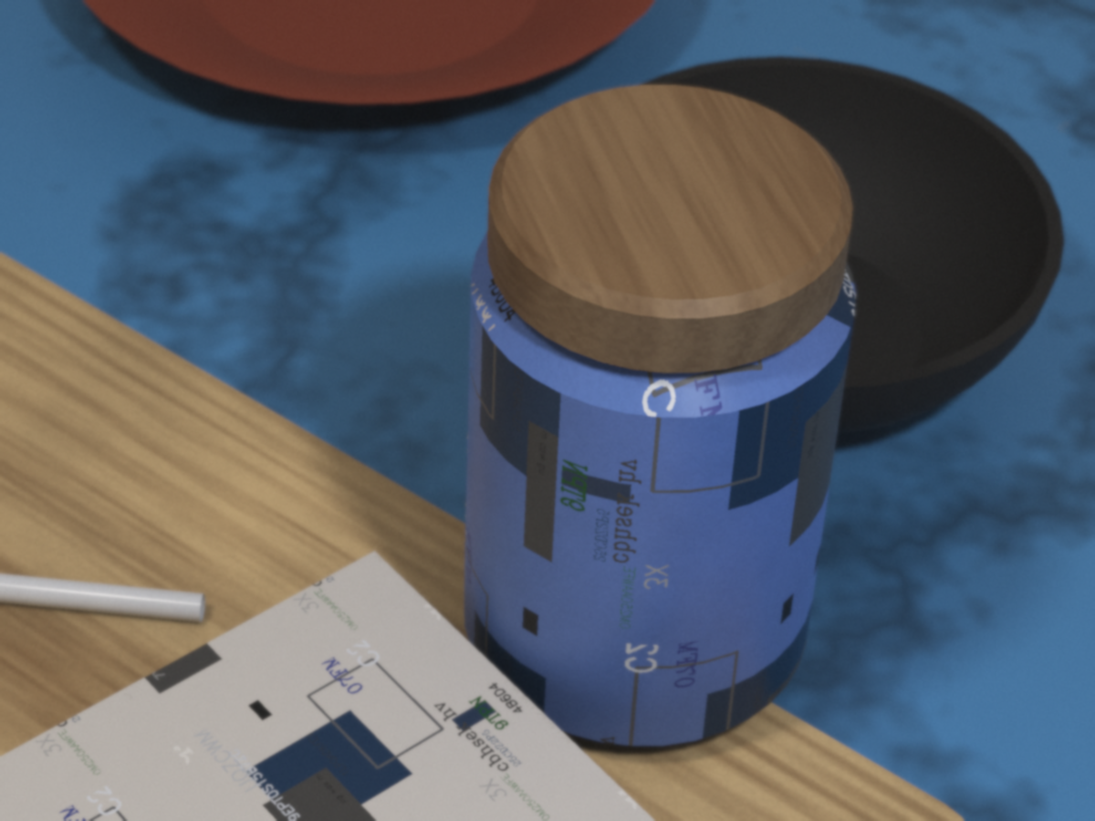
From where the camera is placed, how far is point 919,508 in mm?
539

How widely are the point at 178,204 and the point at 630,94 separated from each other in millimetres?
166

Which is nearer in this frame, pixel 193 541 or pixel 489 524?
pixel 489 524

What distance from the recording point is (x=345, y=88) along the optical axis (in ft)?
1.970

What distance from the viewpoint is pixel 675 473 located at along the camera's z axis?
44.0 centimetres

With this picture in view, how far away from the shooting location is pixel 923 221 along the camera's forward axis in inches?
22.90

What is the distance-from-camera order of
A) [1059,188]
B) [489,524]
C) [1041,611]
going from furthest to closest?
1. [1059,188]
2. [1041,611]
3. [489,524]

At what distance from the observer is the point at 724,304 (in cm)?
42.2

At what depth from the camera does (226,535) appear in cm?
52.7

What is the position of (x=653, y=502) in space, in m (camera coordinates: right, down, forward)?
(0.017, 0.014, 0.445)

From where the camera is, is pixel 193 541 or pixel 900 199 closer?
pixel 193 541

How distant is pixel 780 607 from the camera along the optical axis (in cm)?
47.6

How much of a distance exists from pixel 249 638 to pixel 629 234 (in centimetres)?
10.6

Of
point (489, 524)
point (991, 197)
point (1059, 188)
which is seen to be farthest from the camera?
point (1059, 188)

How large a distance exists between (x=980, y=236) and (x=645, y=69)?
10.1cm

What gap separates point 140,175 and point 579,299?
203 mm

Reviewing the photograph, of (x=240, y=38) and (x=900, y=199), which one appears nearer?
(x=900, y=199)

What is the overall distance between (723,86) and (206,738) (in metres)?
0.190

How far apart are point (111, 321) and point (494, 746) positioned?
146 mm

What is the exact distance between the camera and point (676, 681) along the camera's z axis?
47.5 cm

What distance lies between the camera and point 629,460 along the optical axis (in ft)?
1.440

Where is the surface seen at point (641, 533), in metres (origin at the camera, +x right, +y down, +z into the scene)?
(0.015, 0.019, 0.450)

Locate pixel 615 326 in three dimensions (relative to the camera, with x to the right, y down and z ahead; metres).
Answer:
(0.010, -0.013, 0.424)
